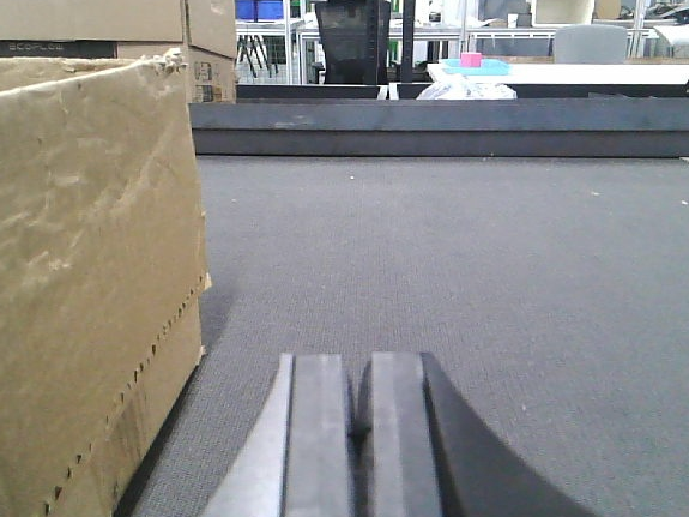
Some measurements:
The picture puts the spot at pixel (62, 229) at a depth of 19 cm.
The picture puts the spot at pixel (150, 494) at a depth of 31 cm.
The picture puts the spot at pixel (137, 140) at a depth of 29 cm.
